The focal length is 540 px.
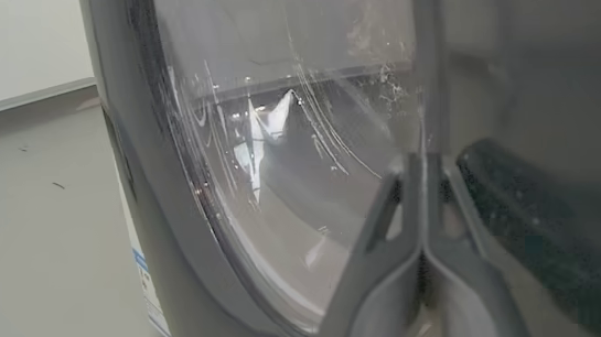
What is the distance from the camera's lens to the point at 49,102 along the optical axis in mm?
1118

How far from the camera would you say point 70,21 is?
44.60 inches

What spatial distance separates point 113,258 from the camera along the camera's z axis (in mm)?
753

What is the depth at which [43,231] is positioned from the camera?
0.798m

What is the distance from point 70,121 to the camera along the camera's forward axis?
1.059m

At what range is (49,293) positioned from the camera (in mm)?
700

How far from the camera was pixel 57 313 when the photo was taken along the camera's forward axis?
67.5 centimetres
